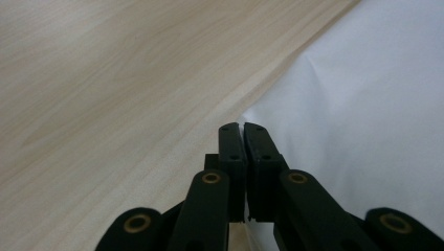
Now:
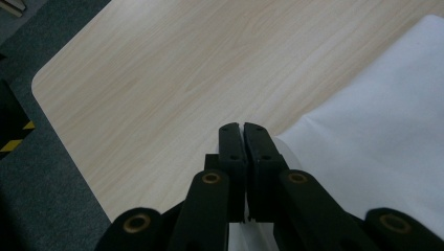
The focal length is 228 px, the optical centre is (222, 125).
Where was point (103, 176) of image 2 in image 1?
out of view
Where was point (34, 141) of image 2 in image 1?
out of view
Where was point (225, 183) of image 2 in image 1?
on the gripper
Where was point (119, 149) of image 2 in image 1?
out of view
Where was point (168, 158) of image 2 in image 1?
out of view
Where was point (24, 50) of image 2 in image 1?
out of view
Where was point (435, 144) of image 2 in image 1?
hidden
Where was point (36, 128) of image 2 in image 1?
out of view
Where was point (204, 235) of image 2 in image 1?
on the gripper
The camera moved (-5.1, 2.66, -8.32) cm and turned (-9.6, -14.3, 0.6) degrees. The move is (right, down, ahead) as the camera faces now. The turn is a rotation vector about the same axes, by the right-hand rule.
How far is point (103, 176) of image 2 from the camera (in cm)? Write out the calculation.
Match in image 1: out of view, so can't triangulate
Estimated depth ≈ 27.3 cm
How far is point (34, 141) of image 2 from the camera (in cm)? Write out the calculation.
Match in image 1: out of view, so can't triangulate
Estimated depth ≈ 108.5 cm
